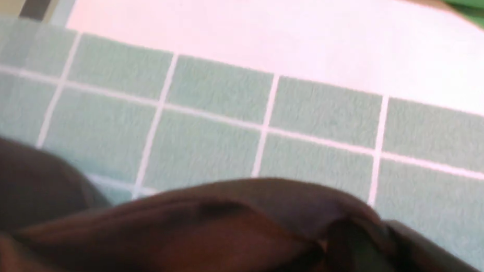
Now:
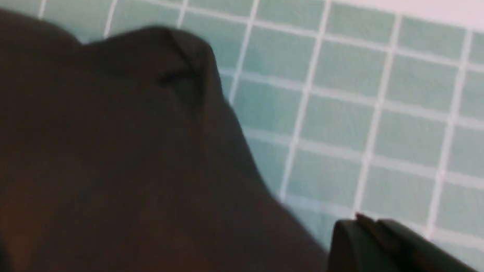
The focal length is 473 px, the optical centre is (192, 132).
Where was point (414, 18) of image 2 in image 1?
out of view
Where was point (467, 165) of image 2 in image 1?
out of view
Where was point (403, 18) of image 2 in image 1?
out of view
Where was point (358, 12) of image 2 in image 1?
out of view
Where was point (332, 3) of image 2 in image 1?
out of view
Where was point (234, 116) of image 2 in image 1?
out of view
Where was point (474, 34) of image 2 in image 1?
out of view
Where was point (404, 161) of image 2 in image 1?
out of view
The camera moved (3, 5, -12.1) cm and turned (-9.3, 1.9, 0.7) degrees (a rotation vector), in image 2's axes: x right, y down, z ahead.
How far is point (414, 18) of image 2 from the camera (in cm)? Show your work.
Match in image 1: out of view, so can't triangulate
Depth ≈ 29.3 cm
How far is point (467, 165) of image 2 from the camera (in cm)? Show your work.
Match in image 1: out of view, so can't triangulate
Depth ≈ 28.3 cm
